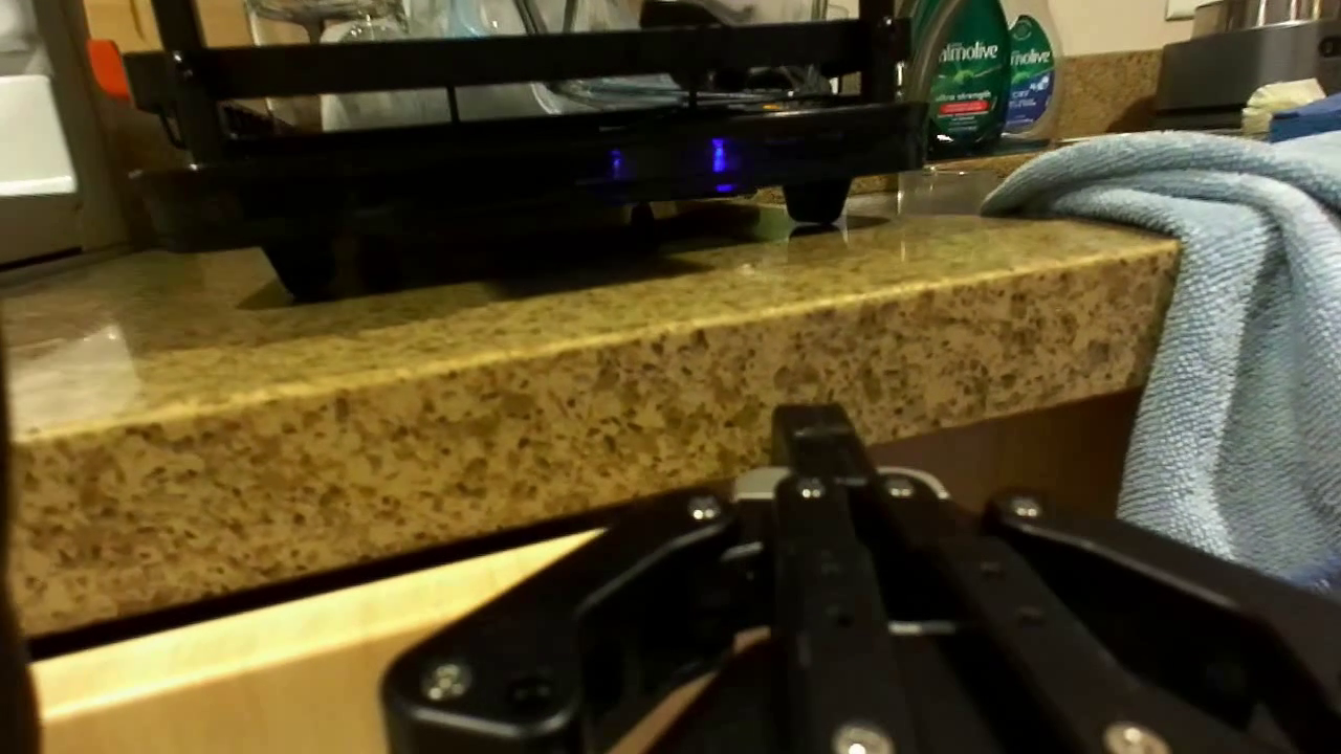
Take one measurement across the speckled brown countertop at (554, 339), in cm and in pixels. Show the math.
Physical size ≈ 28.3 cm
Edges: (15, 462), (1068, 223)
Size in the image = √((1068 - 15)² + (462 - 223)²) = 1080 px
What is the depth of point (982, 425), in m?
0.238
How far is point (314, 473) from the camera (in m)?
0.154
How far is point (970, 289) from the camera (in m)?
0.191
